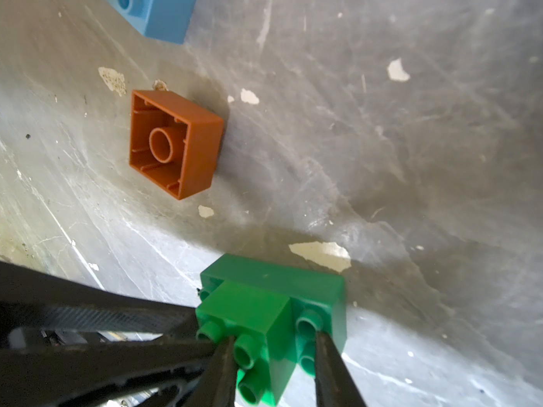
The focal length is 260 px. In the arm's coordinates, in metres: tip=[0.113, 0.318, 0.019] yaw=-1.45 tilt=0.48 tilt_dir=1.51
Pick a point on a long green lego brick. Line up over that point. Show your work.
Long green lego brick: at (316, 283)
Going straight down, the gripper lands at: (271, 348)
Error right in the image ≈ 0.011 m
Error up in the image ≈ 0.021 m
Image right, in the arm's axes = (cos(yaw), sin(yaw)) = (cos(-1.45), sin(-1.45)) = (0.121, -0.993)
Image up, in the arm's axes = (-sin(yaw), cos(yaw)) = (0.993, 0.121)
Move = error right × image right + error up × image up = 0.011 × (0.121, -0.993) + 0.021 × (0.993, 0.121) = (0.022, -0.008) m
Target = tip + move = (0.113, 0.318) + (0.022, -0.008) = (0.135, 0.310) m
Distance to move = √(0.022² + (-0.008)²) = 0.023 m
Lined up before moving (within 0.02 m)? 0.023 ≥ 0.02, so no
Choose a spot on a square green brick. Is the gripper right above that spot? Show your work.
Square green brick: at (243, 307)
Going straight down, the gripper lands at: (271, 348)
Error right in the image ≈ -0.009 m
Error up in the image ≈ 0.015 m
Image right, in the arm's axes = (cos(yaw), sin(yaw)) = (cos(-1.45), sin(-1.45)) = (0.121, -0.993)
Image up, in the arm's axes = (-sin(yaw), cos(yaw)) = (0.993, 0.121)
Move = error right × image right + error up × image up = -0.009 × (0.121, -0.993) + 0.015 × (0.993, 0.121) = (0.014, 0.011) m
Target = tip + move = (0.113, 0.318) + (0.014, 0.011) = (0.127, 0.329) m
Distance to move = √(0.014² + 0.011²) = 0.018 m
Lined up (within 0.02 m)? 0.018 < 0.02, so yes
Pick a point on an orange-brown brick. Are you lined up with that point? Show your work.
Orange-brown brick: at (173, 143)
Going straight down, the gripper lands at: (271, 348)
Error right in the image ≈ -0.046 m
Error up in the image ≈ 0.064 m
Image right, in the arm's axes = (cos(yaw), sin(yaw)) = (cos(-1.45), sin(-1.45)) = (0.121, -0.993)
Image up, in the arm's axes = (-sin(yaw), cos(yaw)) = (0.993, 0.121)
Move = error right × image right + error up × image up = -0.046 × (0.121, -0.993) + 0.064 × (0.993, 0.121) = (0.058, 0.053) m
Target = tip + move = (0.113, 0.318) + (0.058, 0.053) = (0.171, 0.371) m
Distance to move = √(0.058² + 0.053²) = 0.079 m
Lined up (within 0.02 m)? 0.079 ≥ 0.02, so no
